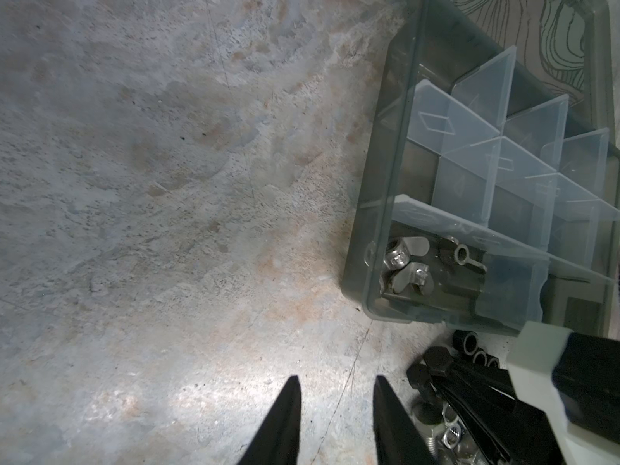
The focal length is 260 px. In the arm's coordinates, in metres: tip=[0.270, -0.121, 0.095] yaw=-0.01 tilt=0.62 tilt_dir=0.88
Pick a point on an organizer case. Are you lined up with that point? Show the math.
Organizer case: at (362, 225)
Spot straight below the gripper: (278, 320)
Error right in the picture: about 0.052 m
Error up in the picture: about 0.060 m
Picture right, in the arm's axes = (cos(yaw), sin(yaw)) = (cos(-0.01), sin(-0.01)) = (1.000, -0.010)
Picture up, in the arm's axes = (-sin(yaw), cos(yaw)) = (0.010, 1.000)
Move = error right * picture right + error up * picture up = 0.052 * (1.000, -0.010) + 0.060 * (0.010, 1.000) = (0.053, 0.059) m
Target = tip + move = (0.270, -0.121) + (0.053, 0.059) = (0.323, -0.062) m
Distance to move = sqrt(0.053^2 + 0.059^2) = 0.079 m
Lined up (within 0.02 m)? 0.079 >= 0.02, so no
